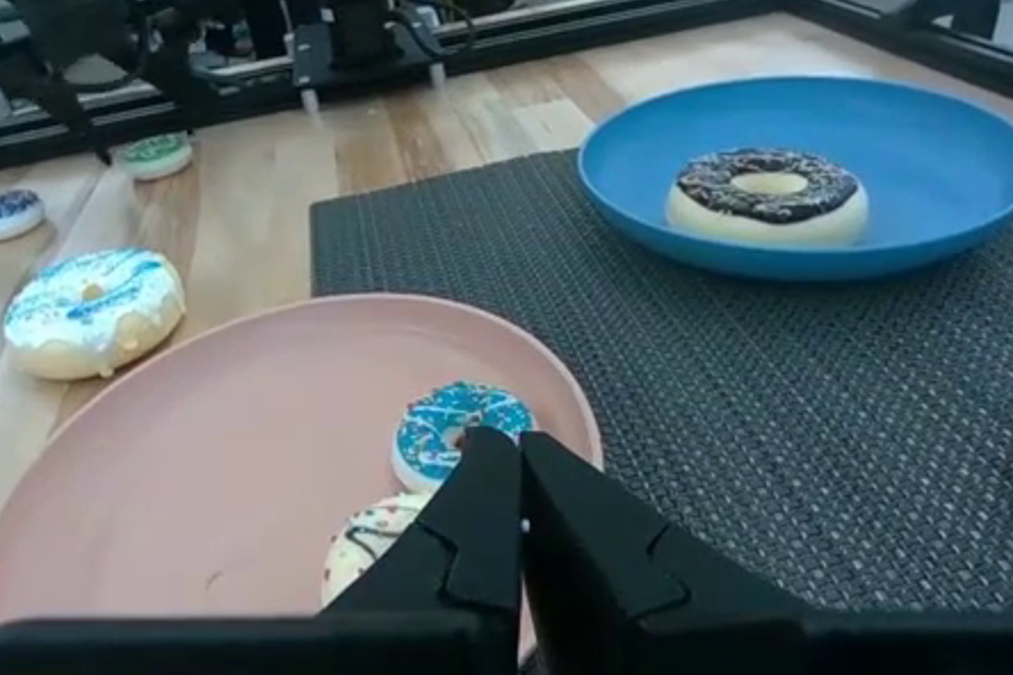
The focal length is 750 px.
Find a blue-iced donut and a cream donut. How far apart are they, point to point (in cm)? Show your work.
Blue-iced donut: at (459, 407), depth ~ 25.1 cm
Cream donut: at (94, 311), depth ~ 33.1 cm
Difference in the image plane ~ 16.5 cm
Depth difference = 33.1 - 25.1 = 8.0 cm
Distance = sqrt(difference in the image plane**2 + depth difference**2) = sqrt(16.5**2 + 8.0**2) = 18.3 cm
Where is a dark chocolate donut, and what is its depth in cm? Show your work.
Position in the image: (708, 174)
Opposite edges: (676, 185), (858, 185)
Span in pixels = 858 - 676 = 182 px
Actual span ~ 7.5 cm
Depth = focal length * actual span / span in pixels = 750 * 7.5 / 182 = 30.9 cm
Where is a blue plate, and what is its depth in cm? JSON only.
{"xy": [941, 158], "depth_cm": 36.0}
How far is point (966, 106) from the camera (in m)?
0.36
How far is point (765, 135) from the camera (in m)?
0.41
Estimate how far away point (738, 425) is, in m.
0.26
